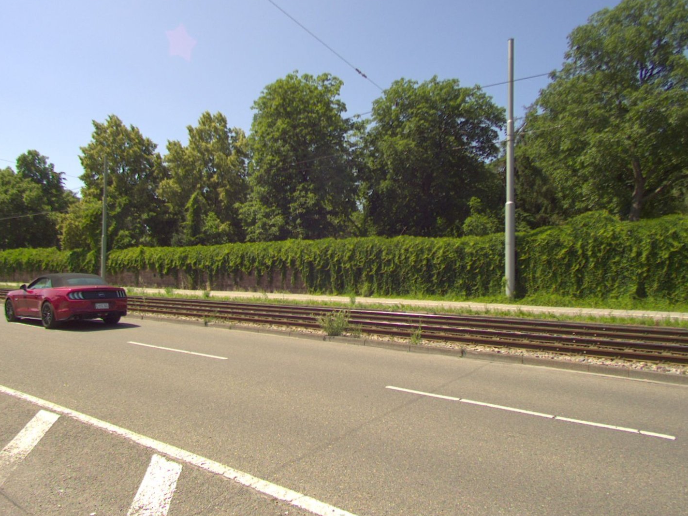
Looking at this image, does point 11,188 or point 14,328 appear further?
point 11,188

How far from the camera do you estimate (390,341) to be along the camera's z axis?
1011 cm

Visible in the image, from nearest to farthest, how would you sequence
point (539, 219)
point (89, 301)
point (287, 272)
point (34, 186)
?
point (89, 301) → point (287, 272) → point (539, 219) → point (34, 186)

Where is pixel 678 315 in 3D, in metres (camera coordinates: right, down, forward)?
(10.09, 1.69, 15.88)

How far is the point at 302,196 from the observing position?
29.4 m

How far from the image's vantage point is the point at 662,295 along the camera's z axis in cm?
1764

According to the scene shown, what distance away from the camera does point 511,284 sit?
65.9 ft

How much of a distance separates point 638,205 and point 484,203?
26.9ft

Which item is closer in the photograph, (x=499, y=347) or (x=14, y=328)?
(x=499, y=347)

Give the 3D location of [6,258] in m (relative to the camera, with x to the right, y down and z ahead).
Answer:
(-36.28, 0.11, 48.33)

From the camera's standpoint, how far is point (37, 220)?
57957 mm

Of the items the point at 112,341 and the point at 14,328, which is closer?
the point at 112,341

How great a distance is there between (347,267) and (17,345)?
17.3 meters

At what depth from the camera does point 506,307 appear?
18773 mm

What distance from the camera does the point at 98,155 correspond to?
137 ft

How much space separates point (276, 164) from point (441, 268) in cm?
1334

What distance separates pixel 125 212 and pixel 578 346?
38.4 metres

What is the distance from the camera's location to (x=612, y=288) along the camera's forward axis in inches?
728

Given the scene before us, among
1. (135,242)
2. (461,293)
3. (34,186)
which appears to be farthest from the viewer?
(34,186)

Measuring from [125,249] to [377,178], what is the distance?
22.3 m

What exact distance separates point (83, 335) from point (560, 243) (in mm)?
16944

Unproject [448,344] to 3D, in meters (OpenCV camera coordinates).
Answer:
(2.17, 1.76, 10.44)

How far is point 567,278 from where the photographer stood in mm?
19277
